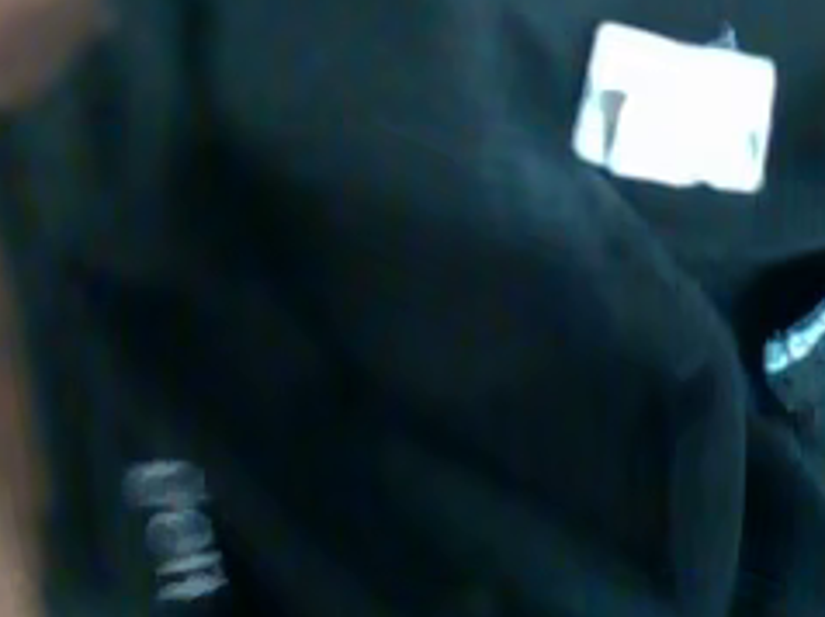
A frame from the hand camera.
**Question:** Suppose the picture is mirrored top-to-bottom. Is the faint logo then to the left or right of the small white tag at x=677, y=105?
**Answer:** Left

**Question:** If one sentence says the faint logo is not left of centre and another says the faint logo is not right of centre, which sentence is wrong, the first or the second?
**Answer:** The first

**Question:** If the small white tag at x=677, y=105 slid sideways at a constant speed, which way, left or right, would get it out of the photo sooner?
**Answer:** Right

